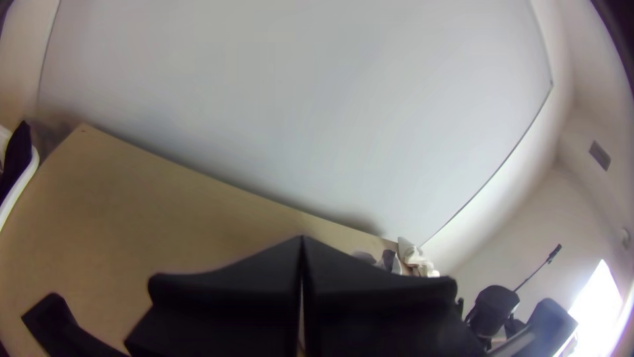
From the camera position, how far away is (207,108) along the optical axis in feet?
1.641

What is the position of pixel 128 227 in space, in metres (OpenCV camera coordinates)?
(-0.279, 0.073, 0.286)

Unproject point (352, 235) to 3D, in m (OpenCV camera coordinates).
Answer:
(0.159, 0.160, 0.673)

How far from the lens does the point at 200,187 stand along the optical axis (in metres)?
0.456

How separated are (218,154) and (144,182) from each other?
0.245 meters

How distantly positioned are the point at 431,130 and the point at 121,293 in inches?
34.03

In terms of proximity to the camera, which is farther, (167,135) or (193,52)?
(167,135)

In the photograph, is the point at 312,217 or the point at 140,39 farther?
the point at 312,217

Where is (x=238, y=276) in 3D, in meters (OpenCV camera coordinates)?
(-0.015, 0.022, 0.049)

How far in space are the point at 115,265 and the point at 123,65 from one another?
460 millimetres

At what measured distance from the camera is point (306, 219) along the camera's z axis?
59.8 centimetres

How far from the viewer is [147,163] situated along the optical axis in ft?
1.323

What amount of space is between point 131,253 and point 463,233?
1607 mm

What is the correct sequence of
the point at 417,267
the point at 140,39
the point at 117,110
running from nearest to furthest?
the point at 140,39 < the point at 117,110 < the point at 417,267

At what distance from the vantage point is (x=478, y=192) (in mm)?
932

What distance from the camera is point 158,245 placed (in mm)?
305

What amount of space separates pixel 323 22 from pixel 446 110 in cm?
47.6

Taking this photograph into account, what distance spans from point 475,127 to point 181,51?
38.51 inches

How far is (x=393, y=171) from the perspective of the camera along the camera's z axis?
2.408ft

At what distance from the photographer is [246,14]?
1.243ft

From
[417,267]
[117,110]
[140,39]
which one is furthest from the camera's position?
[417,267]

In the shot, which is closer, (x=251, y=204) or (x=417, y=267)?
(x=251, y=204)

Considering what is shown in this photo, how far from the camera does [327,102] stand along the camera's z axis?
21.54 inches
